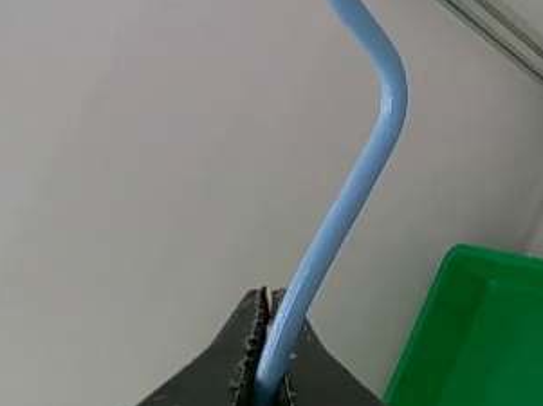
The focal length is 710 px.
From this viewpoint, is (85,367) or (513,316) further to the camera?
(513,316)

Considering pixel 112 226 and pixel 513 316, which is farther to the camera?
pixel 513 316

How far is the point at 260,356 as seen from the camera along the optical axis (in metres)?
0.109

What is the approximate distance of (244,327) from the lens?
0.406 feet

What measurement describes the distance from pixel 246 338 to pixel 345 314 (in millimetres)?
583

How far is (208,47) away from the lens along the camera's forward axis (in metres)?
0.601

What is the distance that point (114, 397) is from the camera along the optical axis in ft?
1.966

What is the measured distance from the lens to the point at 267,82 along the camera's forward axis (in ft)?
2.059

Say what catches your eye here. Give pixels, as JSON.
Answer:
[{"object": "blue hanger", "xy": [392, 100]}]

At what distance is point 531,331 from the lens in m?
0.656

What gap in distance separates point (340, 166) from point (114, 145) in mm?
213

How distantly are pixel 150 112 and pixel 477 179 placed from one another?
0.355 m

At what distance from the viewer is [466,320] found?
71.0 cm

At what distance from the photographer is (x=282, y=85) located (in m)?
0.634

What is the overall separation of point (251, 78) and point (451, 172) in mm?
240

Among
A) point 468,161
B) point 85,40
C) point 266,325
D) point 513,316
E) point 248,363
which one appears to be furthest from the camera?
point 468,161

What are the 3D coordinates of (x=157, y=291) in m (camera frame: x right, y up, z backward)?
(-0.097, -0.075, -0.606)

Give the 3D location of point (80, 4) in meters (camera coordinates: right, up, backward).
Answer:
(-0.149, 0.155, -0.553)
